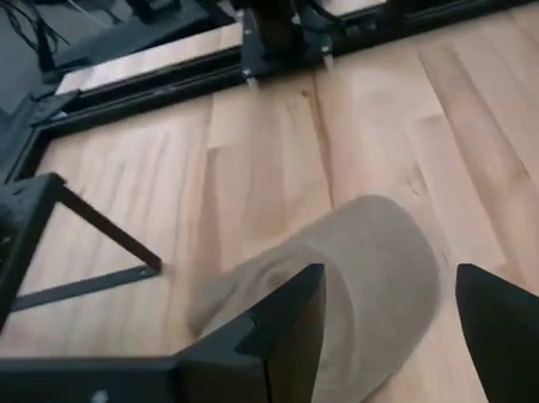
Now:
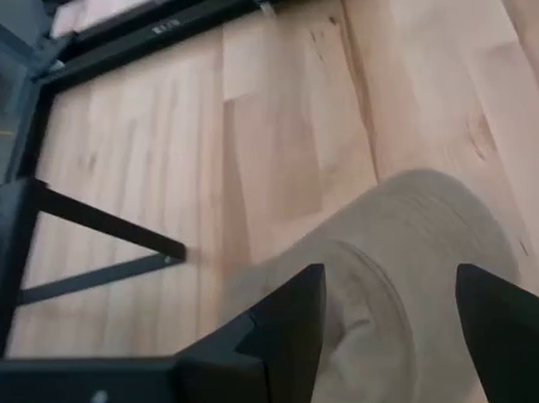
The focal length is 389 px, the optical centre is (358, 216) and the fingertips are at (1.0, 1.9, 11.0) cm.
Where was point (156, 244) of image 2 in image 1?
[143, 255]
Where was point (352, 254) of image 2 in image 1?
[318, 258]
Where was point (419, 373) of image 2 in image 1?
[357, 348]
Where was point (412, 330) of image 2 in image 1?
[354, 313]
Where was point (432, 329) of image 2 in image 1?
[372, 313]
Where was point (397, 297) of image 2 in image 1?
[344, 287]
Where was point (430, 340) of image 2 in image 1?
[368, 321]
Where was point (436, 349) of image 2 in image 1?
[374, 329]
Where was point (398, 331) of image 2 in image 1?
[342, 313]
